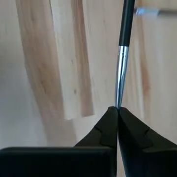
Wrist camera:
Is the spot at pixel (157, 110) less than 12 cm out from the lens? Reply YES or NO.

NO

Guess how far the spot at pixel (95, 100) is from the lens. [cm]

25.0 cm

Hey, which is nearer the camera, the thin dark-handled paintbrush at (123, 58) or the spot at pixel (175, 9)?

the thin dark-handled paintbrush at (123, 58)

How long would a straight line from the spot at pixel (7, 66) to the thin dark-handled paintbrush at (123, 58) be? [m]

0.177 m

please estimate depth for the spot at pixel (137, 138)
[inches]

2.5 in

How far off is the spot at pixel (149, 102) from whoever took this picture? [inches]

10.7 in

